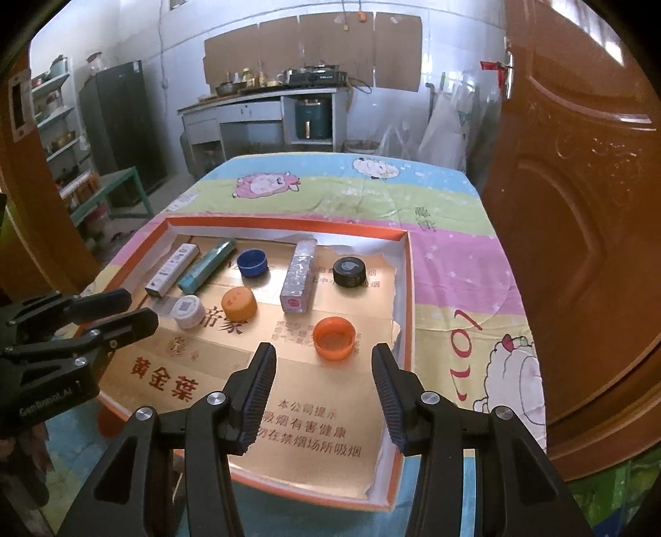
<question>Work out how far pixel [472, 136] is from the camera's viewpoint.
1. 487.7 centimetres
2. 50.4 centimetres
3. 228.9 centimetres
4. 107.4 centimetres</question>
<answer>4. 107.4 centimetres</answer>
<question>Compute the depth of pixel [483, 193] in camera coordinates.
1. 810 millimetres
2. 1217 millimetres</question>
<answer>1. 810 millimetres</answer>
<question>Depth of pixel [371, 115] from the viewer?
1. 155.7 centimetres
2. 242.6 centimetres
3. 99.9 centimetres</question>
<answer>1. 155.7 centimetres</answer>
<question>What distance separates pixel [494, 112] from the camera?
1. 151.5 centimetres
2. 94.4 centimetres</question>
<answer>2. 94.4 centimetres</answer>
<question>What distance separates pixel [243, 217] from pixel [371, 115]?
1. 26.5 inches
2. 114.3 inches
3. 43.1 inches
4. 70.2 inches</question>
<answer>4. 70.2 inches</answer>
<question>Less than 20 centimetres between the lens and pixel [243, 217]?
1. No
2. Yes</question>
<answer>1. No</answer>
